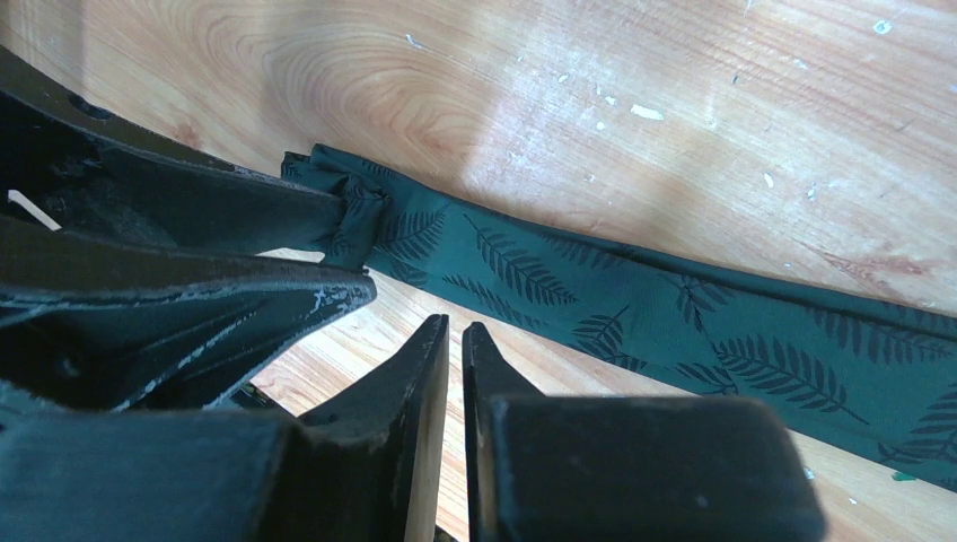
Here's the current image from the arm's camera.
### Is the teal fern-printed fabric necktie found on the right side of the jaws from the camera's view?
Yes

